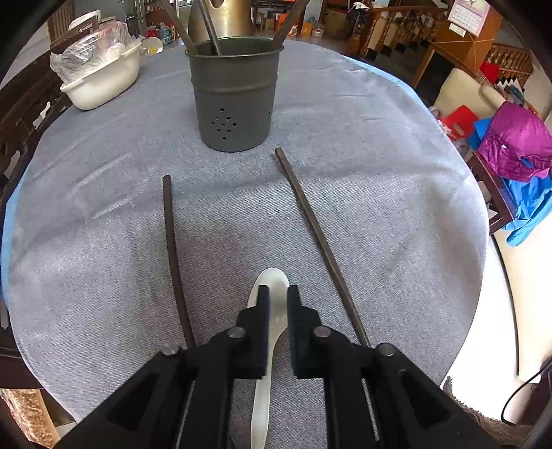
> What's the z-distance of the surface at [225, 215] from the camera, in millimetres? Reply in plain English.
147 millimeters.
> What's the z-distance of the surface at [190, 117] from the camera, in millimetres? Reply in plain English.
193 millimeters.
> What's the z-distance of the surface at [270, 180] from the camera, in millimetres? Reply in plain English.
165 millimeters.
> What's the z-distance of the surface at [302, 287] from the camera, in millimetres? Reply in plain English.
133 millimeters.
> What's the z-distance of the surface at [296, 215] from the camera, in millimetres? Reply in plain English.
154 millimeters.
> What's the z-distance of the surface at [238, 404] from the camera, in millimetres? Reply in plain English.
97 millimeters.
